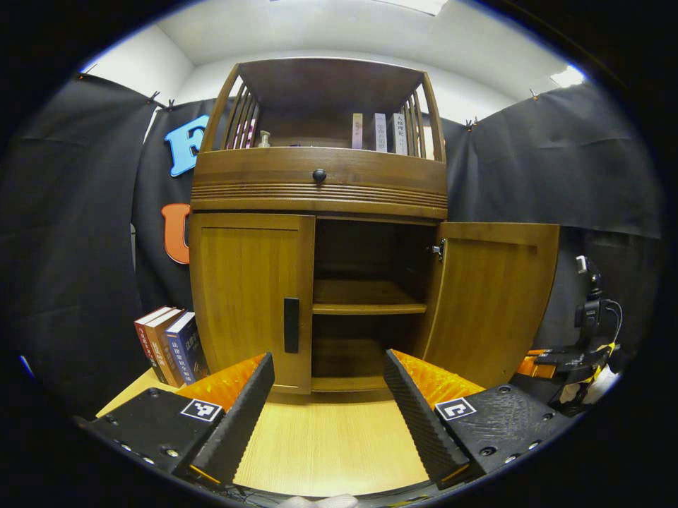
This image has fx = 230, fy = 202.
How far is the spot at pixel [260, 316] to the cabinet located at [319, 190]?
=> It comes to 31.4 centimeters.
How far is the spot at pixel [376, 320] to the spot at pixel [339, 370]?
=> It comes to 27.3 centimeters.
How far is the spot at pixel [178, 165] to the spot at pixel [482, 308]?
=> It comes to 117.4 centimeters.
